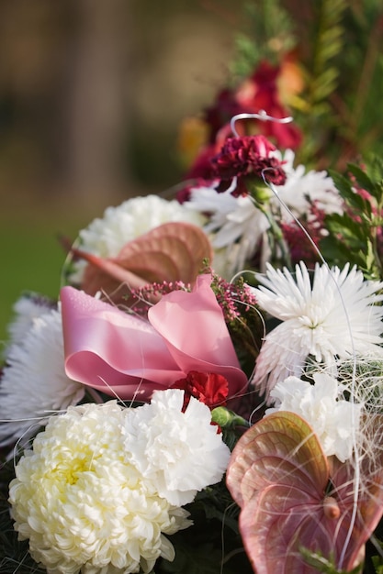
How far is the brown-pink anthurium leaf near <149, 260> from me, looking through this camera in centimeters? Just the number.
89.0
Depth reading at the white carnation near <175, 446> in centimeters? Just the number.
69.4
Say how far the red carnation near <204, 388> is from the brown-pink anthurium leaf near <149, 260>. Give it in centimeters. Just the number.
17.6
